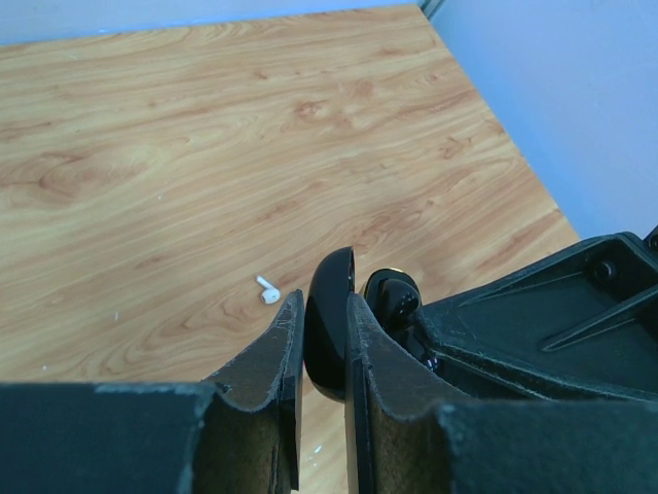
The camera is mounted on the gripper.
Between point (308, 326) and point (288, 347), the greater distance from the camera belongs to point (308, 326).
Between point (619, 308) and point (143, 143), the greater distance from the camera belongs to point (143, 143).
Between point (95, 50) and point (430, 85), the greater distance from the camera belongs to point (430, 85).
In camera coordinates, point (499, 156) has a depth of 731mm.
